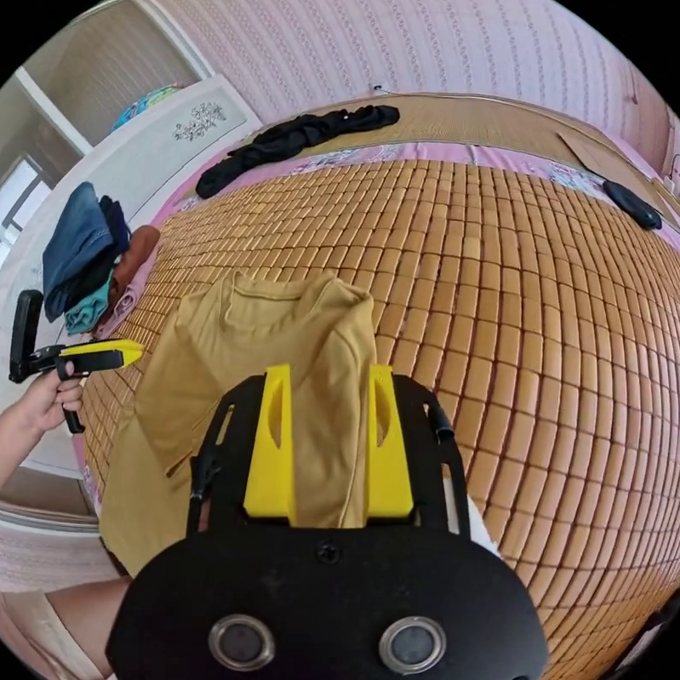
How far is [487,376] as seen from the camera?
0.602ft

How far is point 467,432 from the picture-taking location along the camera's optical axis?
0.551 feet

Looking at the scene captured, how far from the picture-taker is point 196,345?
0.313 m

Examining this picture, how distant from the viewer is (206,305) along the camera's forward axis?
13.79 inches

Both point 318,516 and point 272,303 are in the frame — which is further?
point 272,303

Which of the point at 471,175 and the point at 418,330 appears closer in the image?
the point at 418,330

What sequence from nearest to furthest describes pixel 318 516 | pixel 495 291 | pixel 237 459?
pixel 237 459 → pixel 318 516 → pixel 495 291

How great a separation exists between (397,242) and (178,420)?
362mm

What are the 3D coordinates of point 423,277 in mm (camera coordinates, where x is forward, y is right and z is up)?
(250, 91, 69)

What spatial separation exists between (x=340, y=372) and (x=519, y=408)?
0.162m

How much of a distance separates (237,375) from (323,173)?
448mm

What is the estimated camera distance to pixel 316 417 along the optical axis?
0.697 ft

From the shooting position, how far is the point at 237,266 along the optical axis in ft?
1.226

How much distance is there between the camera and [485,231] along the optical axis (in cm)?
25.6

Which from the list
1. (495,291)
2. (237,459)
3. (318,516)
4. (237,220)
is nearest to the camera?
(237,459)

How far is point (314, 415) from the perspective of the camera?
21.4 centimetres

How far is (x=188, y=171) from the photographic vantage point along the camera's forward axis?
2.798 ft

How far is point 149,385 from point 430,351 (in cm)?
40.8

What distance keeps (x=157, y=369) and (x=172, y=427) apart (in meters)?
0.118

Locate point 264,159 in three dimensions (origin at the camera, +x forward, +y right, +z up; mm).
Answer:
(598, -221, 555)

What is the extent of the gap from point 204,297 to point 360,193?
31.2cm

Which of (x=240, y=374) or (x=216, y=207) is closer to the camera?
(x=240, y=374)

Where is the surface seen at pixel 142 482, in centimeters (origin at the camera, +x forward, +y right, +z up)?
(22.6, -28.0, -19.2)
